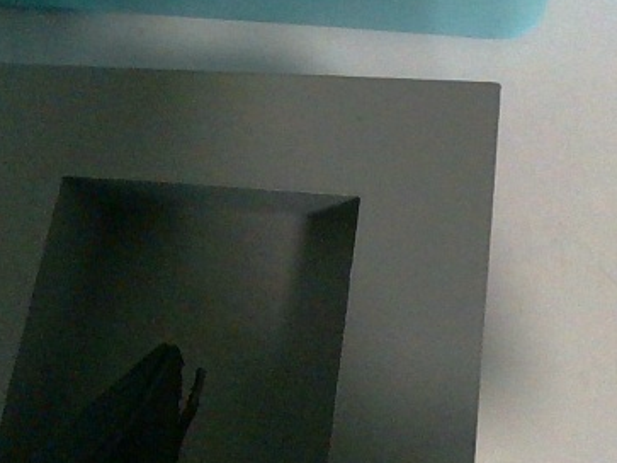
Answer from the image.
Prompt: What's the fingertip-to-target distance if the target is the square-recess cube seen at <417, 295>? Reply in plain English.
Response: The square-recess cube seen at <417, 295> lies roughly 0.3 inches from the fingertips.

